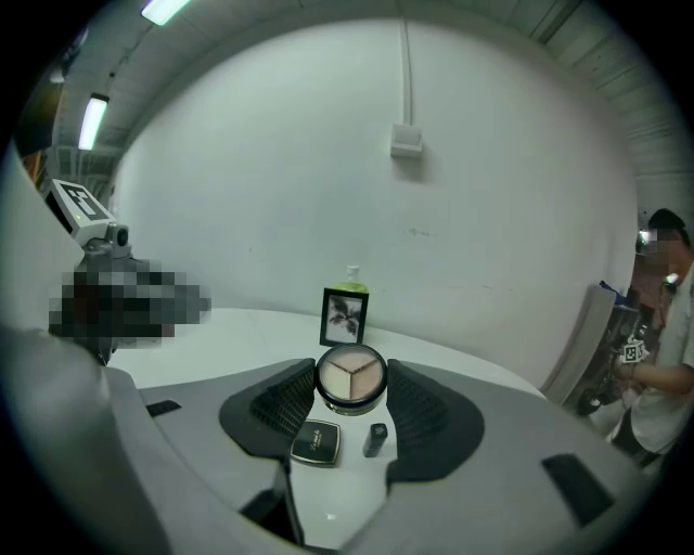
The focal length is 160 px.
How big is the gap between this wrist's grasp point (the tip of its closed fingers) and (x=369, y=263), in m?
0.424

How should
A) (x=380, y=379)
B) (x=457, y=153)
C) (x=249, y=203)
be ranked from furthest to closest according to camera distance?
(x=249, y=203)
(x=457, y=153)
(x=380, y=379)

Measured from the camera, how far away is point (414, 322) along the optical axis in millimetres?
529

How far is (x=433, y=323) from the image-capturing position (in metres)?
0.520

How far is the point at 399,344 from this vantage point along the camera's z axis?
0.458m

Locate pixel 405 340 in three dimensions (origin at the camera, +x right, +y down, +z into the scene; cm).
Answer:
(16.3, 18.7, 47.5)

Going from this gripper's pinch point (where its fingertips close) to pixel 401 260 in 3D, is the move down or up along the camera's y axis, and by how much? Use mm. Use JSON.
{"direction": "up", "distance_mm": 112}

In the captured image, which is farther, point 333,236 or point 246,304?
point 246,304

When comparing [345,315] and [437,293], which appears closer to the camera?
[345,315]

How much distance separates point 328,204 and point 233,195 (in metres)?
0.408

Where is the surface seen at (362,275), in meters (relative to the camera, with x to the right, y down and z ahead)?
(0.035, -0.012, 0.524)

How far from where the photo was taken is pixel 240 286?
612mm

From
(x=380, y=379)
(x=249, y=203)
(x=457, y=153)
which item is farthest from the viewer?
(x=249, y=203)

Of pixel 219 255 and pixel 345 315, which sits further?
pixel 219 255

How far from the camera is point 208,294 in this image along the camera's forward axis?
658 mm

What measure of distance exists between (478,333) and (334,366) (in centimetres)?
63.9

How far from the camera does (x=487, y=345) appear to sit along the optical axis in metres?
0.506

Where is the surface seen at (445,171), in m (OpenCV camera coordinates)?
(0.286, -0.331, 0.412)

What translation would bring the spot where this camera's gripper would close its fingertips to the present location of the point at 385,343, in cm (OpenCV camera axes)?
(10.6, 13.3, 35.4)

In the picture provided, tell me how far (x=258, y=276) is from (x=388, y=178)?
1.882ft

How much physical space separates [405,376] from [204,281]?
3.087 feet

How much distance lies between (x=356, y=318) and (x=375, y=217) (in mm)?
301

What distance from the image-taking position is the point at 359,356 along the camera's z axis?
0.347 feet

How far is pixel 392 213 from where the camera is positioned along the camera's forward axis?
469 mm

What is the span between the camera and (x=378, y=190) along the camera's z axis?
18.05 inches

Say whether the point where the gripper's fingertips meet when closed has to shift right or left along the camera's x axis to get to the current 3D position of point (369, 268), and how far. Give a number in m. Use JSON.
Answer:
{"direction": "right", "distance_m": 0.062}
